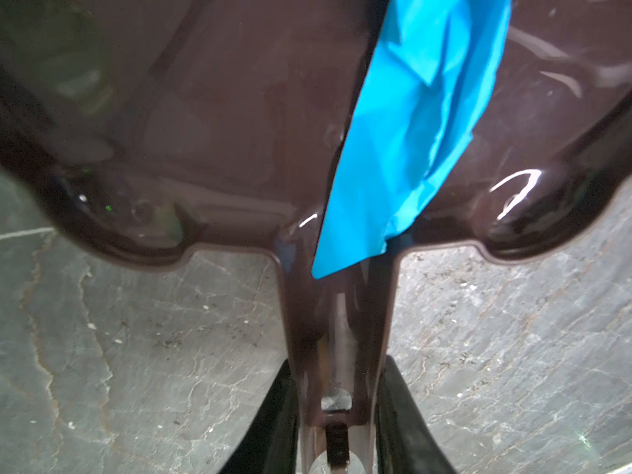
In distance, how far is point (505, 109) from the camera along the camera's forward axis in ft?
0.205

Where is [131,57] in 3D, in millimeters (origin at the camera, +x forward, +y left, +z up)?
(64, 43, 39)

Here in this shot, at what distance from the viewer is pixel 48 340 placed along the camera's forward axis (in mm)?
107

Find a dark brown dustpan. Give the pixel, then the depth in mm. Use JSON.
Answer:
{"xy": [246, 123], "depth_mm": 68}

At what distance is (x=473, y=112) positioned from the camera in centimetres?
5.6

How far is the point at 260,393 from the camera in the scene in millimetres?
121

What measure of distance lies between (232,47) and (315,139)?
26 mm

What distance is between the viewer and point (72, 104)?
0.069 metres

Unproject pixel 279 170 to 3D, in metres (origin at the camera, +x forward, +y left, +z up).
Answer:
(0.073, 0.009, 0.017)

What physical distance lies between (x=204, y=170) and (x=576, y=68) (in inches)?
3.85

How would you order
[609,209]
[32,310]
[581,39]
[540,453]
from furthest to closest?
1. [540,453]
2. [32,310]
3. [609,209]
4. [581,39]

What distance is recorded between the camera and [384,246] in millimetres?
76

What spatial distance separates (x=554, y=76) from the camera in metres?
0.059

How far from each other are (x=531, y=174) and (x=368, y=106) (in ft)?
0.170

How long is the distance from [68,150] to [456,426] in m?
0.187

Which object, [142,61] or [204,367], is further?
[204,367]

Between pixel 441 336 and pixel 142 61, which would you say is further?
pixel 441 336

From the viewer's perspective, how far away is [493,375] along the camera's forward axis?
0.382 feet
